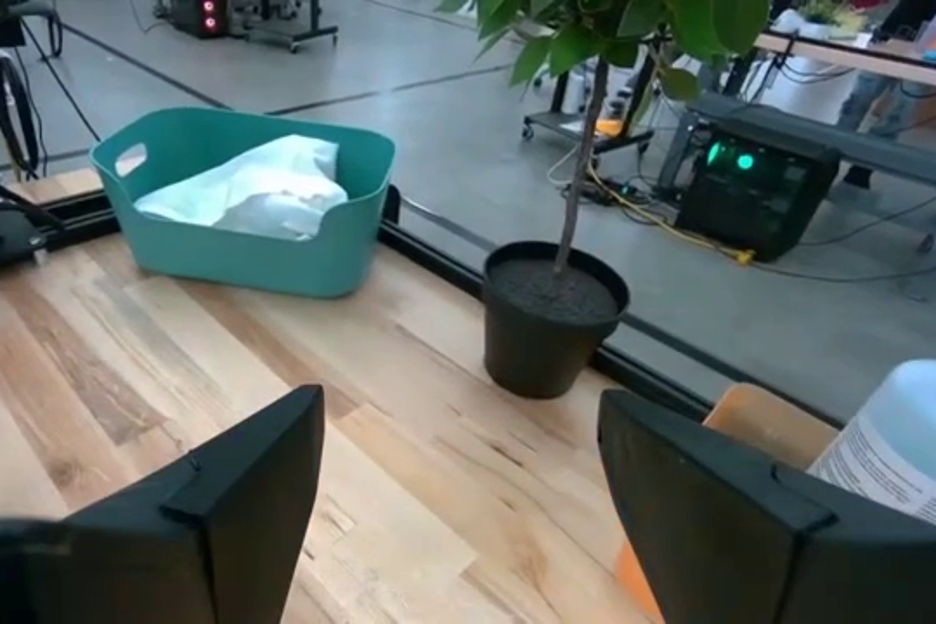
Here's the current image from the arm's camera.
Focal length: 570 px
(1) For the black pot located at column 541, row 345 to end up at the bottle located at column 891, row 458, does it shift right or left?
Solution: Right
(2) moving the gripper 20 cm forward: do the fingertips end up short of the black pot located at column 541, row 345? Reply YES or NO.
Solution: YES
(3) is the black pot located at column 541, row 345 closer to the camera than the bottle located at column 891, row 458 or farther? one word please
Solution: Farther
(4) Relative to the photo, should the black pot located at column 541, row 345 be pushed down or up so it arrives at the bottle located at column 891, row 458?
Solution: Down
